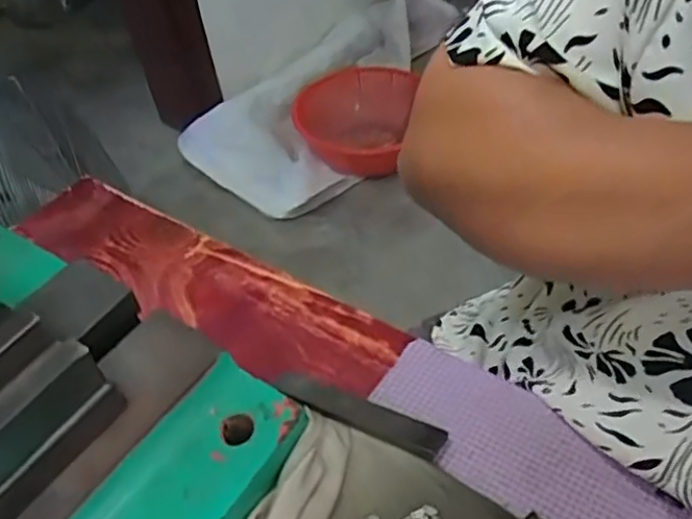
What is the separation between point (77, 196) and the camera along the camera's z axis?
0.479 m

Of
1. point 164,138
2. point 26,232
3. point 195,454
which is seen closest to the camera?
point 195,454

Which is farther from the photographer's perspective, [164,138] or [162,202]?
[164,138]

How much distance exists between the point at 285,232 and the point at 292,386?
45.37 inches

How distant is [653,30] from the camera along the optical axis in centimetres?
23.2

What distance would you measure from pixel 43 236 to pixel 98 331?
6.76 inches

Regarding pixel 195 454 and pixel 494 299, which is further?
pixel 494 299

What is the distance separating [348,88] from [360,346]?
138.0cm

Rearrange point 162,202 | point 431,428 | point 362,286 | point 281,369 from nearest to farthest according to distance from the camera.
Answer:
point 431,428 → point 281,369 → point 362,286 → point 162,202

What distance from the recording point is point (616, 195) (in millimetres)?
205

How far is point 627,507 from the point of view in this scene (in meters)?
0.291

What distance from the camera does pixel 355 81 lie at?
1675mm

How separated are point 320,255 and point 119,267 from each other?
3.352 ft

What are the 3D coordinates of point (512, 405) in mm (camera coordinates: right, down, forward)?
(86, 76, 328)

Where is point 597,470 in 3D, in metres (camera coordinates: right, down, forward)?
(0.120, 0.101, 0.302)

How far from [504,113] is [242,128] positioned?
1.489 m

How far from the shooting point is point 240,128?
1689mm

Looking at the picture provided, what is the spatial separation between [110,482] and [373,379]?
0.487 feet

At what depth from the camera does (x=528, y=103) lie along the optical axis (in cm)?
26.3

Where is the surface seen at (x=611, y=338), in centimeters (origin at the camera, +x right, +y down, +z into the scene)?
(11.9, 3.5, 28.5)

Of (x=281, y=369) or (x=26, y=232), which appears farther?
(x=26, y=232)

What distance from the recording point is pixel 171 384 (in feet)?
0.933

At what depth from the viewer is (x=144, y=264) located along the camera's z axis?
43.1 cm
